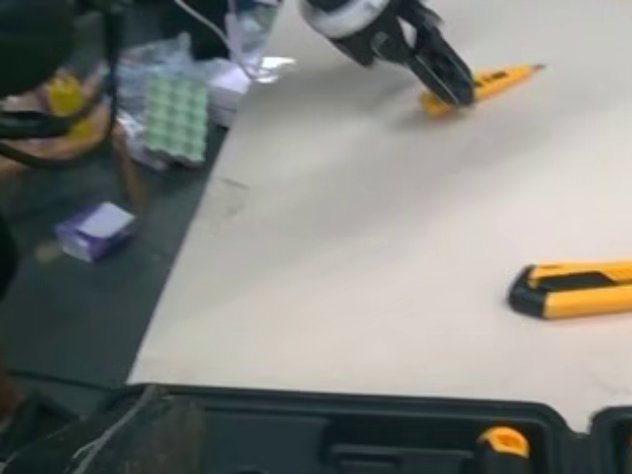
- What distance is pixel (376, 192) from the camera at? Answer in cm.
- 47.2cm
- What's the spatial distance between pixel (397, 301) and pixel (176, 315)? Answer in cm.
- 11.1cm
- Identify whichever of pixel (155, 395) and pixel (176, 315) lies farther from the camera.
- Pixel (176, 315)
